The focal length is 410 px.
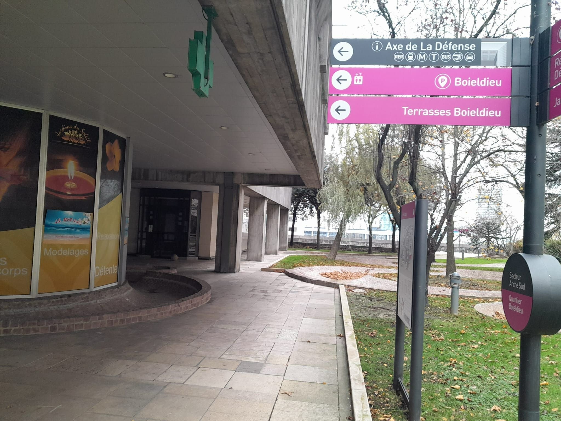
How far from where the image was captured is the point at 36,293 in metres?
7.35

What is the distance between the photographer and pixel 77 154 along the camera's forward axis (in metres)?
8.20

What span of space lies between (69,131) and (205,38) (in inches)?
200

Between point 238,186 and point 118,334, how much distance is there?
32.2 feet

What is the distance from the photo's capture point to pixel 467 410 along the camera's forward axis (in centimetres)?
454

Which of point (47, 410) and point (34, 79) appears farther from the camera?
point (34, 79)

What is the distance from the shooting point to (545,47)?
3.33m

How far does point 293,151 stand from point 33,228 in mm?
5146

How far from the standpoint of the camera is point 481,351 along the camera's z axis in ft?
22.2

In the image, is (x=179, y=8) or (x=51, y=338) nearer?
(x=179, y=8)

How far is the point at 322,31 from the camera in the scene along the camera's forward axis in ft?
32.9

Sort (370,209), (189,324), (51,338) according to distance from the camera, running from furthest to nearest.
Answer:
(370,209) → (189,324) → (51,338)

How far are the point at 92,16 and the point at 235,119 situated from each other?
12.5 feet

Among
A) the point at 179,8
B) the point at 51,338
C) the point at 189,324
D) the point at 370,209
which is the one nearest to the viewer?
the point at 179,8

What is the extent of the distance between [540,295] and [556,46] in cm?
194

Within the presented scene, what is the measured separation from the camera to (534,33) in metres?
3.45

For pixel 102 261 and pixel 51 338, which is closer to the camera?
pixel 51 338

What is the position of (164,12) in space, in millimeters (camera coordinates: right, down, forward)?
(-1084, -1849, 3812)

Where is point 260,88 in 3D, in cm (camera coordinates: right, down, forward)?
(-24, -145, 486)

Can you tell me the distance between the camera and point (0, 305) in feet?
22.5

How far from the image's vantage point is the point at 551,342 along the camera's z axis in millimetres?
7469

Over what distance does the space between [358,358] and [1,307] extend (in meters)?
5.91

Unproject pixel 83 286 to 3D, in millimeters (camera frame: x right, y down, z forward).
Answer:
(-3984, 1544, 8258)
